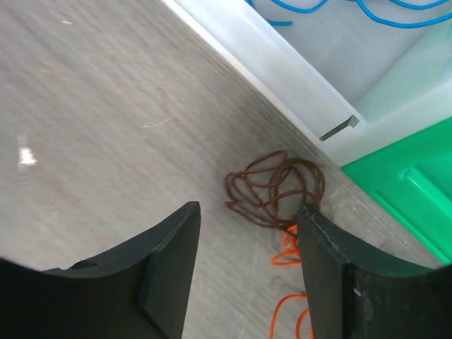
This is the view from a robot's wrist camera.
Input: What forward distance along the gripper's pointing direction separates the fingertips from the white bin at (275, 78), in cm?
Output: ~2.6 centimeters.
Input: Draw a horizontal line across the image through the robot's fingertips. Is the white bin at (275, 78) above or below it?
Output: Above.
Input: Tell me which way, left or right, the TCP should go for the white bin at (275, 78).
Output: Right.
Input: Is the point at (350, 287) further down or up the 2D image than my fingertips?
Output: Down.
